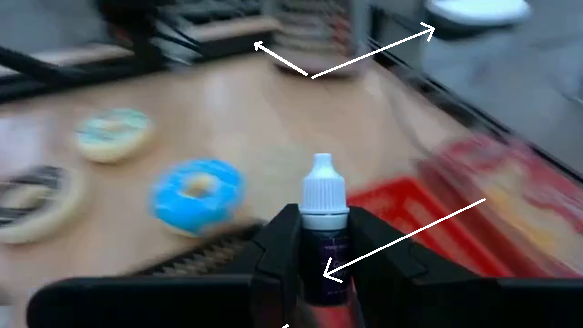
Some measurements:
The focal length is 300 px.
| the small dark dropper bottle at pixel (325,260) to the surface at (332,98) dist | 14.2 in |
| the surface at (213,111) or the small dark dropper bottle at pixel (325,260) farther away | The surface at (213,111) |
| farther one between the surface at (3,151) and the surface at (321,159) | The surface at (3,151) |
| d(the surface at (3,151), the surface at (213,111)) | 10.3 in |
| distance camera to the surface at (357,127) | 14.8 in |
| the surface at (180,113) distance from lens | 16.2 in |
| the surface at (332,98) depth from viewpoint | 16.8 in |
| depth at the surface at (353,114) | 15.6 in |
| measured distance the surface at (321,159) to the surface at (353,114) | 12.1 in |
